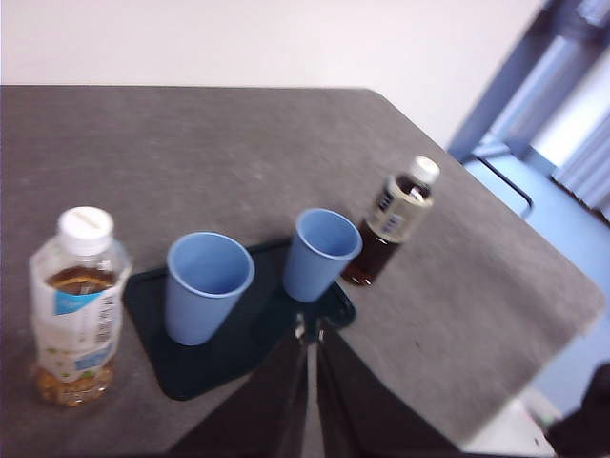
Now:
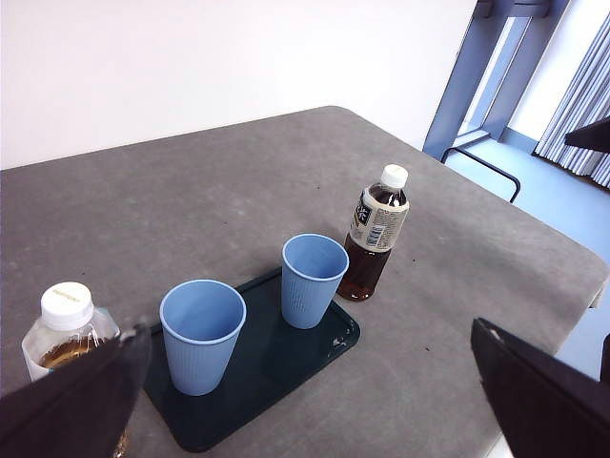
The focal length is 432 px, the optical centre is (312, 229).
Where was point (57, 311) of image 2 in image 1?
[75, 233]
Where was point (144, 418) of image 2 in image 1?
[131, 357]
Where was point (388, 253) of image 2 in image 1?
[399, 244]
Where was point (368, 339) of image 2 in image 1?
[361, 323]
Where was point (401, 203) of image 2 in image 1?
[424, 198]
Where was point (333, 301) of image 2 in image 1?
[334, 281]
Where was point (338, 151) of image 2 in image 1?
[365, 135]
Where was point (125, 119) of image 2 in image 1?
[160, 59]
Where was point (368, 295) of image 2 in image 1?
[369, 281]
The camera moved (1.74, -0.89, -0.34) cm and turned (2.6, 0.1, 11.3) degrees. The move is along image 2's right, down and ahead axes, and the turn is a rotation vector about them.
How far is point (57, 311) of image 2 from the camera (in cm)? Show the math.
Match in image 1: (75, 233)
Lens distortion: small
Without the rotation = (75, 233) rotated by (-2.6, -0.1, -11.3) degrees = (80, 299)
Disparity in x = 80 - 57 = 23 px
Pixels from centre = 80 - 312 = -232 px
Depth = (focal length * move right - pixels from centre * move ahead) / disparity = (432 * 1.74 - (-232) * (-0.34)) / 23 = (751.68 - 78.88) / 23 = 672.8 / 23 = 29.3 cm
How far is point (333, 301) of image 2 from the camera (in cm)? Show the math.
Match in image 1: (334, 281)
Lens distortion: small
Without the rotation = (334, 281) rotated by (-2.6, -0.1, -11.3) degrees = (345, 296)
Disparity in x = 345 - 333 = 12 px
Pixels from centre = 345 - 312 = 33 px
Depth = (focal length * move right - pixels from centre * move ahead) / disparity = (432 * 1.74 - 33 * (-0.34)) / 12 = (751.68 - (-11.22)) / 12 = 762.9 / 12 = 63.6 cm
